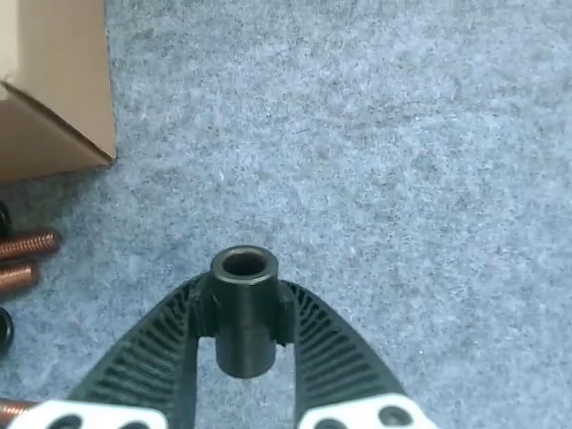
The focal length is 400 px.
Which is further off, the dark sleeve at <243, 316> or pixel <531, 332>?
Pixel <531, 332>.

Which is further off, pixel <281, 117> or pixel <130, 359>?
Pixel <281, 117>.

Estimate depth: pixel <249, 203>. Give it in cm.
About 17.6 cm.

The dark sleeve at <243, 316> and pixel <281, 117>: distance in cm?
About 10.3 cm.

What depth would a depth sensor at the camera report for pixel <451, 330> in cm?
About 15.9 cm.

So how far away from us is pixel <263, 393> in this picture in cm?
About 15.8 cm.

distance from camera to pixel <354, 182> in cm?
About 17.5 cm.

